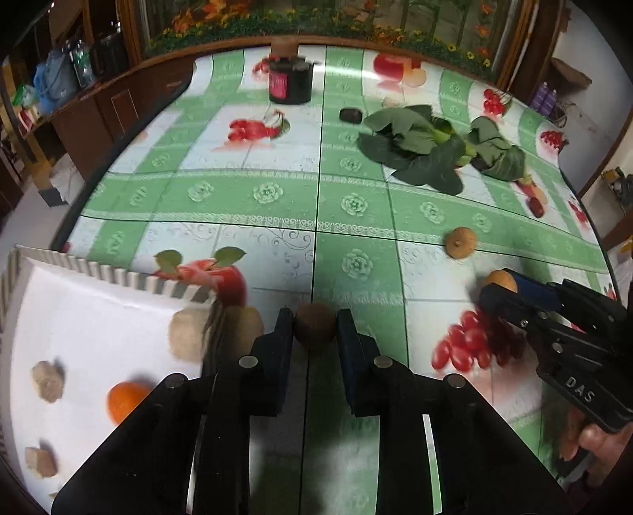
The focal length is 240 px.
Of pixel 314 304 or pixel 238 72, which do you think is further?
pixel 238 72

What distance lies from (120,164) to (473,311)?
14.47 inches

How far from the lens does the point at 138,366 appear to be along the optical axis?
10.6cm

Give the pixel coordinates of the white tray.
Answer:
[98,300]

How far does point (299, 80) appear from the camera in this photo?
0.784 feet

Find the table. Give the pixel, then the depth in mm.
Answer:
[356,264], 157 mm

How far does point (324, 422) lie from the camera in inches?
4.27

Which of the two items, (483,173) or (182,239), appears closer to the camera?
(182,239)

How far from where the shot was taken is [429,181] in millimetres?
205

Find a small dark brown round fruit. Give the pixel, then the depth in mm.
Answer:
(315, 326), 114 mm

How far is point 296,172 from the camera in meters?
0.20

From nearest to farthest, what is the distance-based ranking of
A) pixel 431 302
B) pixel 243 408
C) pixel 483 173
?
pixel 243 408 → pixel 431 302 → pixel 483 173

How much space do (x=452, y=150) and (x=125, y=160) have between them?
35.3 centimetres

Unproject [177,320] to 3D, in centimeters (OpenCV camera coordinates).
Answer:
(-6.5, 2.9, 10.1)

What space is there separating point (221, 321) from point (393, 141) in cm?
21.5

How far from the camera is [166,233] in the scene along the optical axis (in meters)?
0.16

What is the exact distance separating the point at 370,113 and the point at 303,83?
0.10 metres

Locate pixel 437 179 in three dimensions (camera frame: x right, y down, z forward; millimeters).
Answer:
(122, -78, 208)

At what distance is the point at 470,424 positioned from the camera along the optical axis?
46 mm

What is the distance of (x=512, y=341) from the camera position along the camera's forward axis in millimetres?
133
